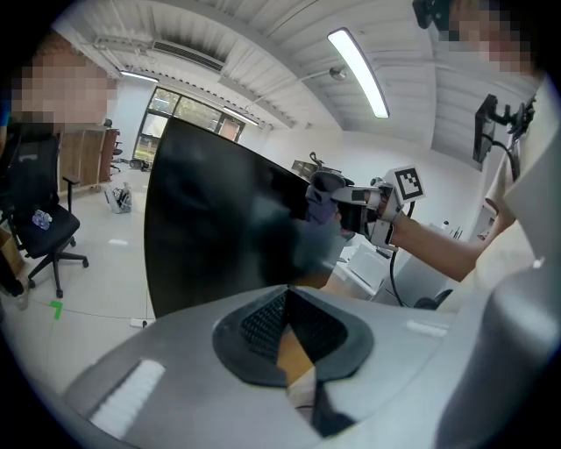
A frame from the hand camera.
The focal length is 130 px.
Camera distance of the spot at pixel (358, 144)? 215.4 cm.
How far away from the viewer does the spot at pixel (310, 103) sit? 220.7 cm.
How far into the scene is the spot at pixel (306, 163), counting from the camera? 253.6 cm.
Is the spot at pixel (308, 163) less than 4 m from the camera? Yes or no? Yes.
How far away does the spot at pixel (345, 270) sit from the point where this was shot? 97.8 cm.
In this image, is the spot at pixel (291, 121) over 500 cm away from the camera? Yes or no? No.
